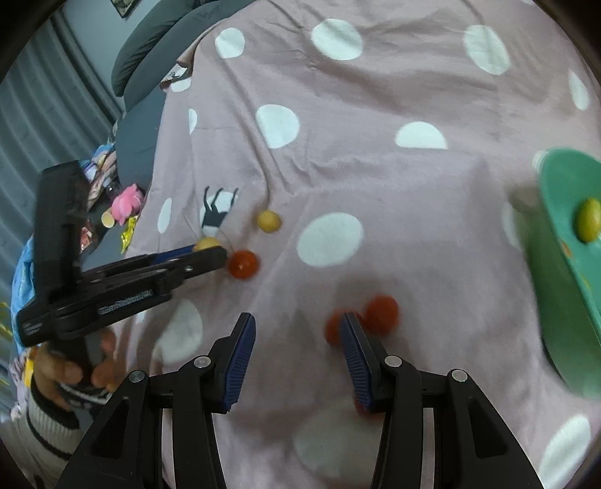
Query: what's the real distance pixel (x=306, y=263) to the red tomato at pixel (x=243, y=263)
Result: ~2.5 inches
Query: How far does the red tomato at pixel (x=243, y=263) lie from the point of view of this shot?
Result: ~8.9 inches
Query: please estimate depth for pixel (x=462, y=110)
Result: ~7.6 inches
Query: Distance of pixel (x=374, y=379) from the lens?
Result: ~2.8 inches
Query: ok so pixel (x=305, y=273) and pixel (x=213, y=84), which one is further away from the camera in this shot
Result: Pixel (x=213, y=84)
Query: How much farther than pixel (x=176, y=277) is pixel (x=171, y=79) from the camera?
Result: ~8.2 inches
